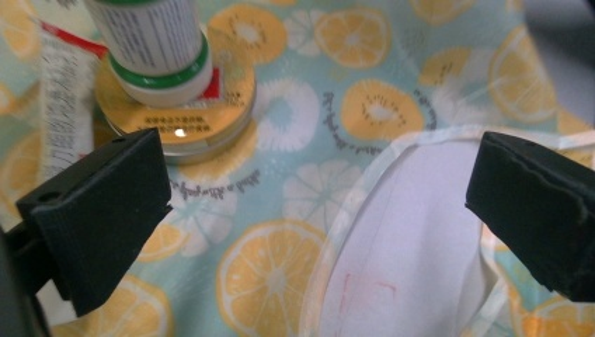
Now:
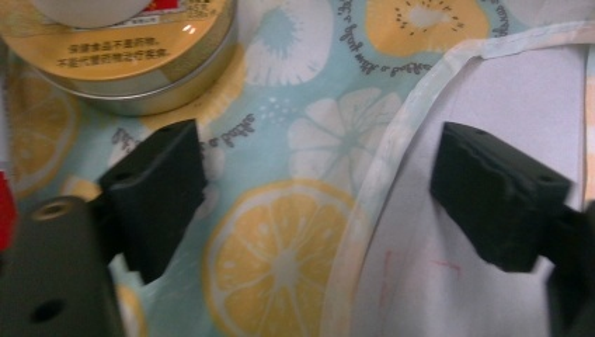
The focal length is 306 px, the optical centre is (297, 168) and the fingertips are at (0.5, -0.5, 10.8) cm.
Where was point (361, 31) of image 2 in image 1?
[338, 118]
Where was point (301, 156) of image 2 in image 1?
[291, 203]
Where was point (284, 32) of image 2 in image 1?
[284, 115]
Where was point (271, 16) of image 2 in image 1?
[276, 102]
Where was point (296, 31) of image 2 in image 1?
[293, 115]
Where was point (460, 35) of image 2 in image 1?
[403, 130]
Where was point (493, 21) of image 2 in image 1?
[426, 119]
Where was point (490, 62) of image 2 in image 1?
[423, 147]
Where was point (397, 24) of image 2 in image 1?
[363, 116]
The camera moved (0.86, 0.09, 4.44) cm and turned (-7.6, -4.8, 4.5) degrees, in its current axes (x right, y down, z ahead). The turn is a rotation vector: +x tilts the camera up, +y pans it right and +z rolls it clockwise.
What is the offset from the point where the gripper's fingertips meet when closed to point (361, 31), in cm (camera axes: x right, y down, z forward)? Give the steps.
Match in image 1: (338, 118)
Lens distortion: small
With the camera's turn undone = (338, 118) rotated by (7.6, 4.8, -4.5) degrees = (360, 70)
Parallax in y = 70 − 31 = 39 px
Pixels from centre = 70 − 168 = -98 px
Depth = (focal length × move down − pixels from centre × move ahead) / parallax = (306 × 0.09 − (-98) × 4.44) / 39 = (27.54 − (-435.12)) / 39 = 462.66 / 39 = 11.9 cm
Right of the camera = (x − centre x) × depth / focal length = (361 − 297) × 11.9 / 306 = 2.5 cm
Down from the camera = (y − centre y) × depth / focal length = (31 − 168) × 11.9 / 306 = -5.3 cm
Offset = (right, down, depth) − fingertips = (2.5, -5.3, 11.9) − (0.5, -0.5, 10.8) = (2.0, -4.8, 1.1) cm
Would the fingertips close on that exact spot? no
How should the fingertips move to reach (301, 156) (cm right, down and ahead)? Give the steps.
Match in image 1: (291, 203)
Lens distortion: small
With the camera's turn undone = (291, 203) rotated by (7.6, 4.8, -4.5) degrees = (318, 162)
Parallax in x = 318 − 301 = 17 px
Pixels from centre = 318 − 297 = 21 px
Depth = (focal length × move right − pixels from centre × move ahead) / parallax = (306 × 0.86 − 21 × 4.44) / 17 = (263.16 − 93.24) / 17 = 169.92 / 17 = 10.0 cm
Right of the camera = (x − centre x) × depth / focal length = (301 − 297) × 10.0 / 306 = 0.1 cm
Down from the camera = (y − centre y) × depth / focal length = (156 − 168) × 10.0 / 306 = -0.4 cm
Offset = (right, down, depth) − fingertips = (0.1, -0.4, 10.0) − (0.5, -0.5, 10.8) = (-0.4, 0.1, -0.8) cm
Would the fingertips close on that exact spot? yes
